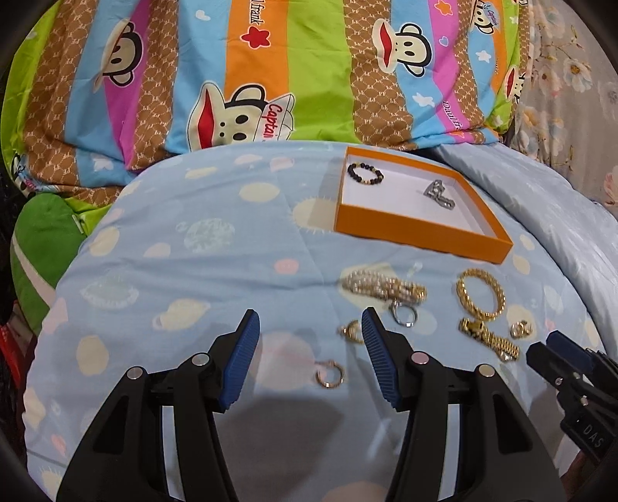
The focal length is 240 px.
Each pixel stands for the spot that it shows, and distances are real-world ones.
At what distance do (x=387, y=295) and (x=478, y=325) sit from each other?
8.4 cm

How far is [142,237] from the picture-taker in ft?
0.671

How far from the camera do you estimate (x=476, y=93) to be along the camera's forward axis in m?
0.513

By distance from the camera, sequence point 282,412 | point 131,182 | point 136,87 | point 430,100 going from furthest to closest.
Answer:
1. point 430,100
2. point 136,87
3. point 131,182
4. point 282,412

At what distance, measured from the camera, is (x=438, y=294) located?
179mm

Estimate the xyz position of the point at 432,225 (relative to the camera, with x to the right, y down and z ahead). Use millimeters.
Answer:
(117, -24, 202)

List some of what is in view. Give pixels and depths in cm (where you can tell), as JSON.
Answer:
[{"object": "gold watch band", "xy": [489, 338]}, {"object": "silver ring", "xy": [404, 315]}, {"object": "pearl bracelet", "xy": [382, 288]}, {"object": "gold bangle", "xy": [481, 294]}, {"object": "black bead bracelet", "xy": [365, 173]}, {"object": "orange tray", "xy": [421, 228], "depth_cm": 20.7}]

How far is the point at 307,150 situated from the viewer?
1.295 feet

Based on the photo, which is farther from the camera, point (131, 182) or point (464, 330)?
point (131, 182)

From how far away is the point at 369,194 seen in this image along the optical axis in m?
0.301

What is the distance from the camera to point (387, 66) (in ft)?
1.478

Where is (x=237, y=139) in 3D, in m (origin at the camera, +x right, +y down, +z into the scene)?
(-0.138, -0.217, 0.410)

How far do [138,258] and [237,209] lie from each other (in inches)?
4.67

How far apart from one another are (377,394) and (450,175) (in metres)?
0.380

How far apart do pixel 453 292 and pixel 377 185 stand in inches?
7.67

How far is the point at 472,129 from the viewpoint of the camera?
55.5 centimetres

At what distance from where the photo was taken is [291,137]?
0.423 meters

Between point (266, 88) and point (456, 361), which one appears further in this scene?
point (266, 88)
